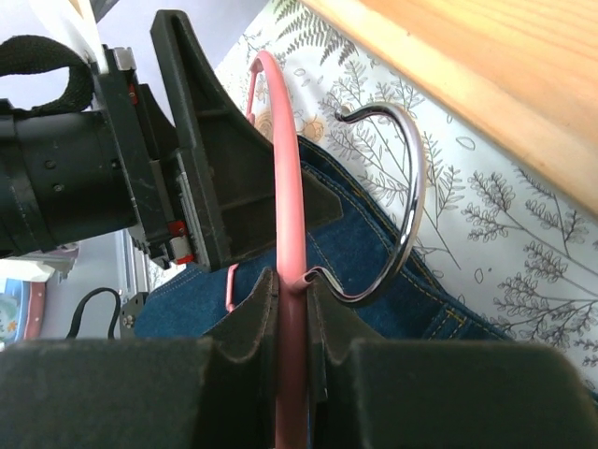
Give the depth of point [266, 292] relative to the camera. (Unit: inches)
4.4 inches

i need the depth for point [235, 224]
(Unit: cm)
16.1 centimetres

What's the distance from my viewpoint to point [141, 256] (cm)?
45.0 centimetres

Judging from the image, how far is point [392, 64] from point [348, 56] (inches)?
3.9 inches

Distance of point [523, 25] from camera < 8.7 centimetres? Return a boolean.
false

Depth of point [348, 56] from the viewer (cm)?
25.5 centimetres

